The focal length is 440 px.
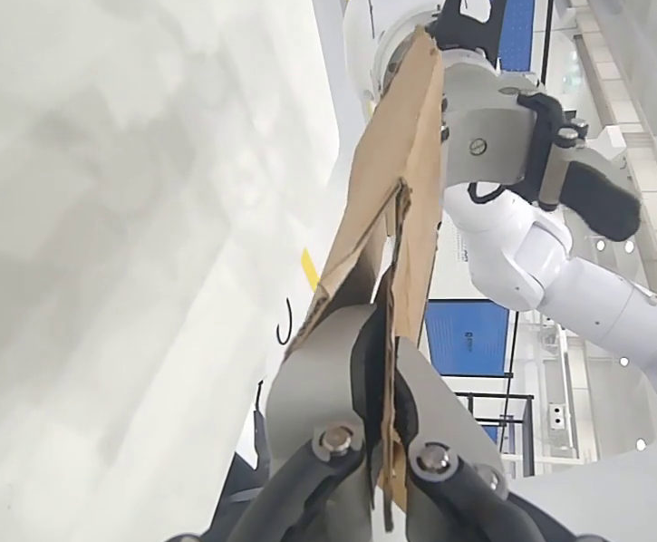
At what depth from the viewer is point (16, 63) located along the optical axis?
0.697ft

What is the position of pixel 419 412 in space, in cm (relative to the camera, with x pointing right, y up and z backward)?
(2.0, -3.2, -9.3)

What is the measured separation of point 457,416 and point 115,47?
275 millimetres

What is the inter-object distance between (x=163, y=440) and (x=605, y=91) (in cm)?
725.6

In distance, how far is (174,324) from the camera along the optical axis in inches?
11.95

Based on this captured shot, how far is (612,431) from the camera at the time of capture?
4283 mm

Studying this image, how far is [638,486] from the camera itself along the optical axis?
1.147ft

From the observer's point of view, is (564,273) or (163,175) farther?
(564,273)

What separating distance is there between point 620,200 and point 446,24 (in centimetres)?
14.4

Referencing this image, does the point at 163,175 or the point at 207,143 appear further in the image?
the point at 207,143

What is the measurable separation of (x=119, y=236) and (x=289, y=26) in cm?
34.0

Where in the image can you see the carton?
(401, 157)

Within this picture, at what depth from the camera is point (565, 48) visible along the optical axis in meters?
6.192

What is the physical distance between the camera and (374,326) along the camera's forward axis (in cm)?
12.1

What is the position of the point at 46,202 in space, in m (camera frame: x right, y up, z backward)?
(-0.130, 0.031, -0.223)

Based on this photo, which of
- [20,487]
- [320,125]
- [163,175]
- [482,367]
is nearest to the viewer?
[20,487]

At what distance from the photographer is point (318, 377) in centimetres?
10.3

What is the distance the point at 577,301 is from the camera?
1.666ft
